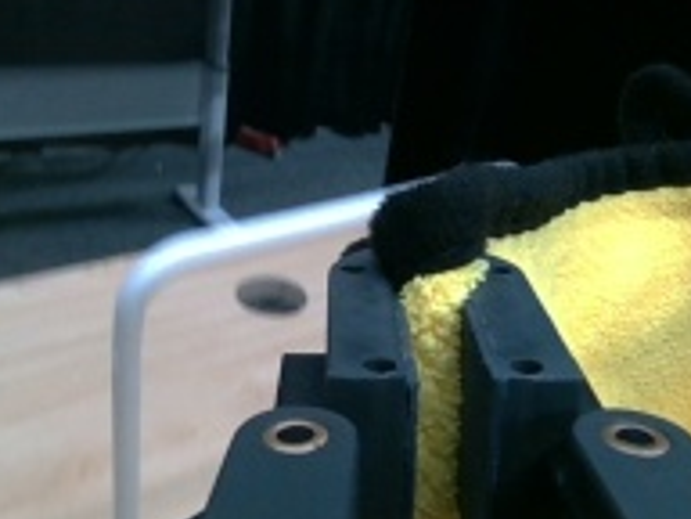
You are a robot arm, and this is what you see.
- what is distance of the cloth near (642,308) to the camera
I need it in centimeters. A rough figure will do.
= 16
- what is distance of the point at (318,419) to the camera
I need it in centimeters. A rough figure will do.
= 7
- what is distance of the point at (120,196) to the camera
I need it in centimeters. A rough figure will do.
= 199
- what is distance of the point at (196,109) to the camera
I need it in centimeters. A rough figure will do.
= 187
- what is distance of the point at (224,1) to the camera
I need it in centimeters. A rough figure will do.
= 172
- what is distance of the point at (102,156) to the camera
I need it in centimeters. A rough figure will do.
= 217
